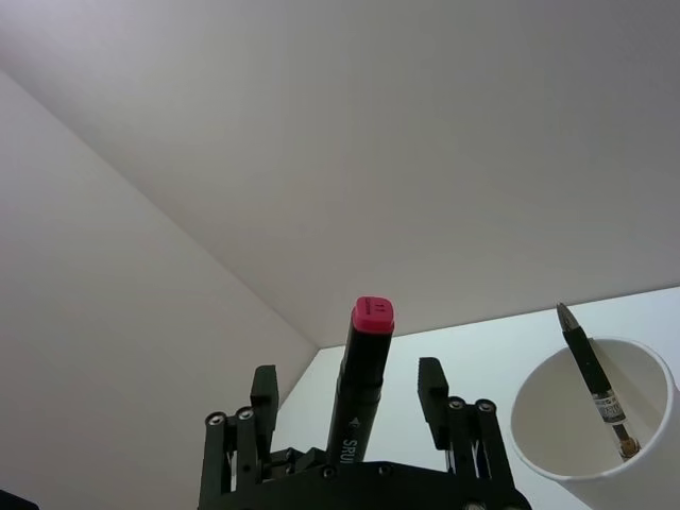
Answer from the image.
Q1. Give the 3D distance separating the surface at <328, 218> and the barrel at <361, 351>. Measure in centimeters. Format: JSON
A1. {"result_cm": 44.1}

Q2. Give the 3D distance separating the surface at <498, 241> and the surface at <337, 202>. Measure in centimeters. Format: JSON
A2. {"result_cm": 20.1}

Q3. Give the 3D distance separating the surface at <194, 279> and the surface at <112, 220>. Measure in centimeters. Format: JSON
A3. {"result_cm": 18.9}

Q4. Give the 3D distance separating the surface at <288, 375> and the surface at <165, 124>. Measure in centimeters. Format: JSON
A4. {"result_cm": 54.6}

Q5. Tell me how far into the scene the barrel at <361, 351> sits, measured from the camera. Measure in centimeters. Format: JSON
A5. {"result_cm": 13.5}

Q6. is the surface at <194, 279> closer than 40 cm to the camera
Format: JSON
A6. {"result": false}

